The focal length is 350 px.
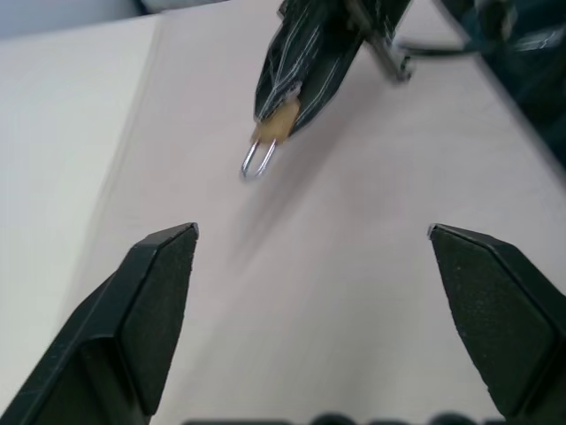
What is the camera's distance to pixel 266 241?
249mm

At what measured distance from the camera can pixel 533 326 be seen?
6.3 centimetres

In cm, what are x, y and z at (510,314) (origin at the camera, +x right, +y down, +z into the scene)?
(4.5, 2.0, 6.8)

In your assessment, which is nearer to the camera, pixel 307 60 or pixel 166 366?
pixel 166 366

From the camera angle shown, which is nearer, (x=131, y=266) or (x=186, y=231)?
(x=131, y=266)

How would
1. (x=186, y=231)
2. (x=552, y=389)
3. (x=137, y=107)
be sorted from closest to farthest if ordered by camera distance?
1. (x=552, y=389)
2. (x=186, y=231)
3. (x=137, y=107)

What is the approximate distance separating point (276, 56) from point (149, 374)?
14.1cm

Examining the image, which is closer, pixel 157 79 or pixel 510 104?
pixel 510 104

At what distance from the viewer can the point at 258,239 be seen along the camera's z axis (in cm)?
25.1

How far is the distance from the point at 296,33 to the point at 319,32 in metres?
0.011

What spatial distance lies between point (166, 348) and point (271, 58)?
0.437 ft

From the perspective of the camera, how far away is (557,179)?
9.50 inches

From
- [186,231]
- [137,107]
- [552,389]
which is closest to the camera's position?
[552,389]

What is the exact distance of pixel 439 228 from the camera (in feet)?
0.332

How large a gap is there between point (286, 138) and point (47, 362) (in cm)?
13.2

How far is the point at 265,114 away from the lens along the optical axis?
0.162 m

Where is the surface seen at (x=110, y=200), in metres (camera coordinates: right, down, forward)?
(-0.149, -0.012, 0.300)

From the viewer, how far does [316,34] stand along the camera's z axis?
0.522 feet

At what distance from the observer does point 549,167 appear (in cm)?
24.8

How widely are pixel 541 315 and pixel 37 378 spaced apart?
0.085 meters

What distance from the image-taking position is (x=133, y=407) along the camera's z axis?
0.066 m

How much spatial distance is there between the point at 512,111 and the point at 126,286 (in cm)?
32.5

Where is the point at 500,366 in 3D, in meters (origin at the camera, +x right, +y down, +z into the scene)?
(0.045, 0.031, 0.071)
